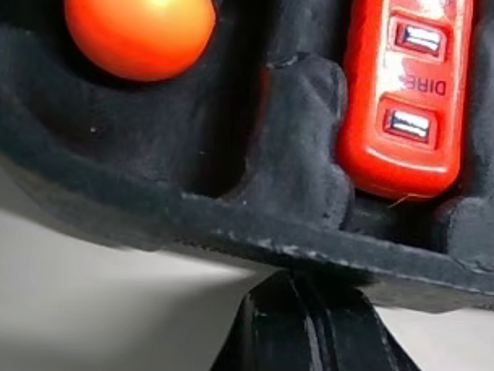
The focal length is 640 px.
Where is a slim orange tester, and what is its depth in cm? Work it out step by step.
Pixel: (402, 138)
Opposite edges: (352, 28), (469, 37)
Size in pixels = √((469 - 352)² + (37 - 28)²) = 117 px
Actual size ≈ 1.9 cm
Distance from the camera = focal length · actual size / size in pixels = 640 · 1.9 / 117 = 10.4 cm
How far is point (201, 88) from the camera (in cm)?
10.7
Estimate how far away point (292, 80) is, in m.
0.10
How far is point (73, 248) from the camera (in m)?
0.10
